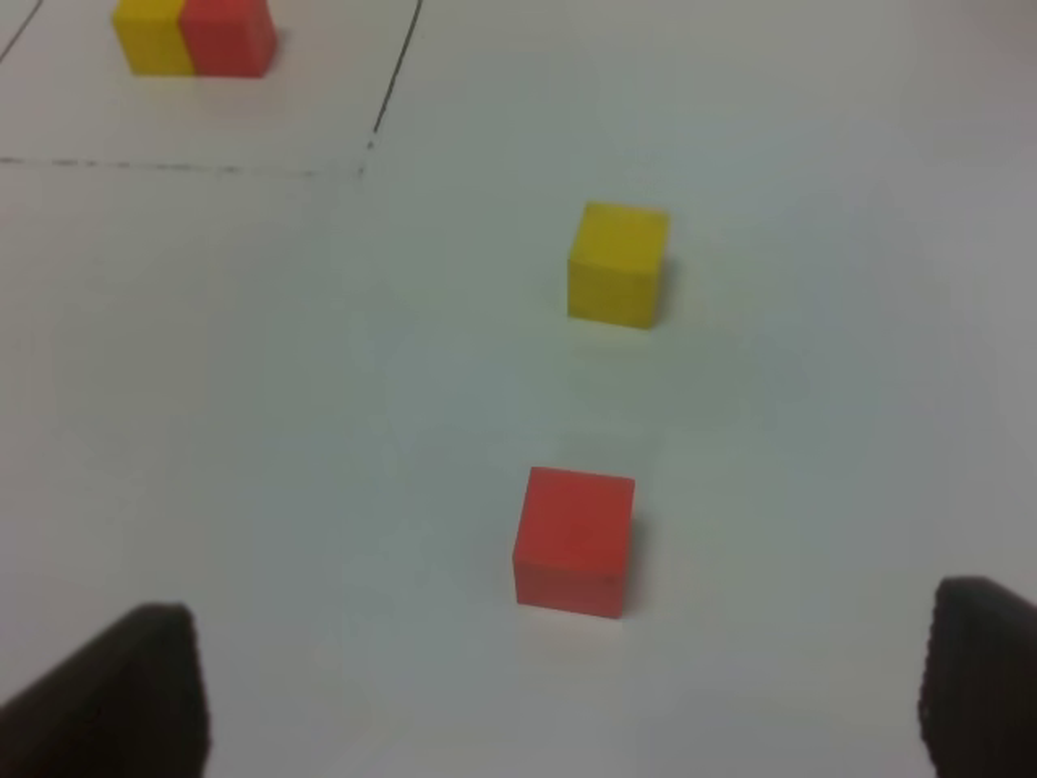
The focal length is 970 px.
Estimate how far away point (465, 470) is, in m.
0.418
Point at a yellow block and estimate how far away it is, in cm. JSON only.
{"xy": [149, 33], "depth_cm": 57.3}
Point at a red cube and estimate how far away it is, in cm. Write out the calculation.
Location: (571, 555)
Edge pixels: (564, 610), (581, 472)
Size in pixels = √((581 − 564)² + (610 − 472)²) = 139 px
Actual size ≈ 5.3 cm
Depth = focal length × actual size / size in pixels = 970 × 5.3 / 139 = 37.0 cm
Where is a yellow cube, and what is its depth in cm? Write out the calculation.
Location: (621, 239)
Edge pixels: (607, 321), (624, 206)
Size in pixels = √((624 − 607)² + (321 − 206)²) = 116 px
Actual size ≈ 5.5 cm
Depth = focal length × actual size / size in pixels = 970 × 5.5 / 116 = 46.0 cm
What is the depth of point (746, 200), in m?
0.520
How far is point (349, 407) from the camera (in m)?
0.442
